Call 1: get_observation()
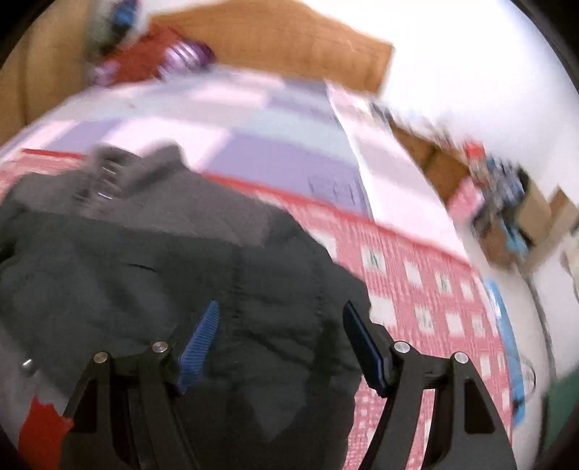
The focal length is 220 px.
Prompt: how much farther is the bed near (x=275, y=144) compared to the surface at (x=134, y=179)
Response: Approx. 246 mm

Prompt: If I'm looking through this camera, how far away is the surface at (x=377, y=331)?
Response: Approx. 83 mm

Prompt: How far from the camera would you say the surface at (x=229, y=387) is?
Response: Approx. 104 mm

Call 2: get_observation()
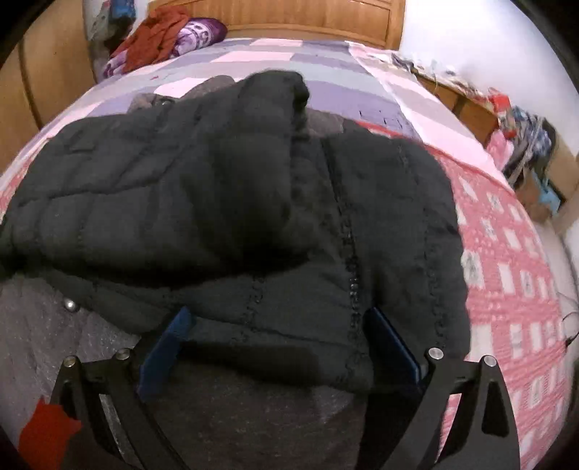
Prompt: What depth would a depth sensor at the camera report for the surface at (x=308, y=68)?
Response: Approx. 490 mm

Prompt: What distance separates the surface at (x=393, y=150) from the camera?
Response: Approx. 130 mm

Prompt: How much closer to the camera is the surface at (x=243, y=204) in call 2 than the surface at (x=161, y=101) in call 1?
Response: 471 mm

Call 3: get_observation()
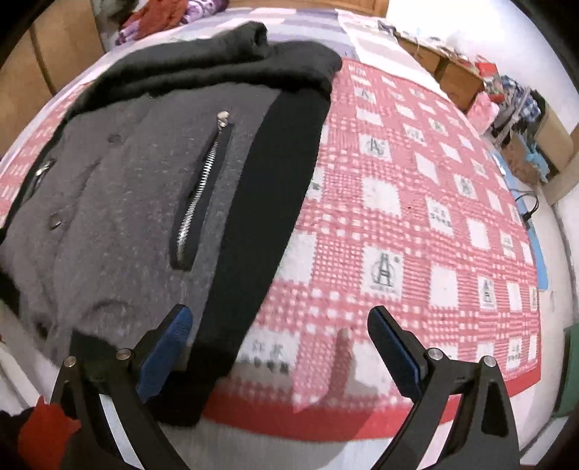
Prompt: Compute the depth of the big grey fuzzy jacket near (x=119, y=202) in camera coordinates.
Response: Approx. 136 mm

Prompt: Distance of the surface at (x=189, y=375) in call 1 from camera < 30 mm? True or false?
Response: False

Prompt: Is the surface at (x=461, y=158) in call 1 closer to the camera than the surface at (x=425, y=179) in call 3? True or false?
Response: False

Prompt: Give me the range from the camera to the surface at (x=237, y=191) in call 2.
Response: Approx. 87 mm

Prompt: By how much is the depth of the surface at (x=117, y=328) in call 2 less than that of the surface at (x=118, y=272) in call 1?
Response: 30 mm

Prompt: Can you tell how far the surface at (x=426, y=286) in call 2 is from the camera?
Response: Approx. 99 mm

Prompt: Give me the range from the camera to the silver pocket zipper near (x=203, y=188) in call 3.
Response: Approx. 148 mm

